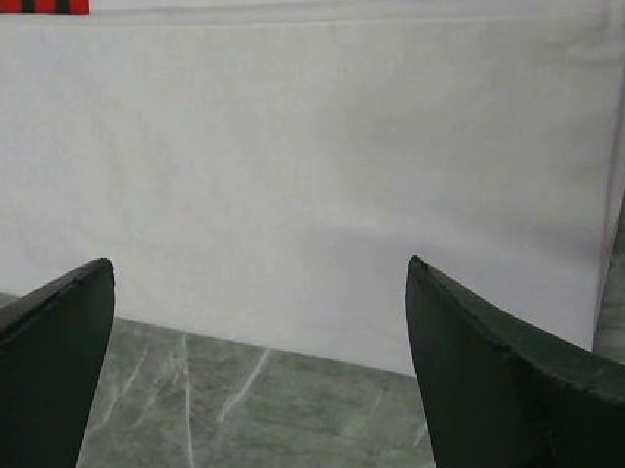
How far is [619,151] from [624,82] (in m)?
0.024

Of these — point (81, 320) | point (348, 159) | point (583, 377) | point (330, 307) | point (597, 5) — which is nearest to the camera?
point (583, 377)

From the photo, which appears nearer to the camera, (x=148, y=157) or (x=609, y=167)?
(x=609, y=167)

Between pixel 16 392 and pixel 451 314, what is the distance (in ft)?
0.255

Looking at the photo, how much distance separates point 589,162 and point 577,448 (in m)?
0.171

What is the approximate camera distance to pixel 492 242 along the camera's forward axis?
0.754 feet

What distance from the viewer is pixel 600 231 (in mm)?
219

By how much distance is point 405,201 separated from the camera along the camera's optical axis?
0.763 ft

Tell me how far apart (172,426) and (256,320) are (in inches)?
3.18

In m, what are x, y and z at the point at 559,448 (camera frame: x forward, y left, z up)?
(0.070, -0.029, -0.025)

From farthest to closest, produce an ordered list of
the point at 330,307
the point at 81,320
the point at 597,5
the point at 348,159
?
the point at 330,307 → the point at 348,159 → the point at 597,5 → the point at 81,320

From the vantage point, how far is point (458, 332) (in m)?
0.107

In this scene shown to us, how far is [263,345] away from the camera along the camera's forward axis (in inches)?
10.47

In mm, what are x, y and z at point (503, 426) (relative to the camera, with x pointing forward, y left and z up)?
(87, -28, -28)

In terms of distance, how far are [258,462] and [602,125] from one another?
214mm

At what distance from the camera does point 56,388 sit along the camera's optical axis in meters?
0.110

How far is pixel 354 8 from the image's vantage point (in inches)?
8.50

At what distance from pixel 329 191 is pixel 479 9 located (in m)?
0.088

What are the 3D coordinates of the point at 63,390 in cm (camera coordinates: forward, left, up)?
(11.3, 5.0, -3.1)

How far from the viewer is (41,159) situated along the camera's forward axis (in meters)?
0.266

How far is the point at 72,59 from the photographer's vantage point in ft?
0.811

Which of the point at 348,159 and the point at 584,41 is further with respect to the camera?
the point at 348,159
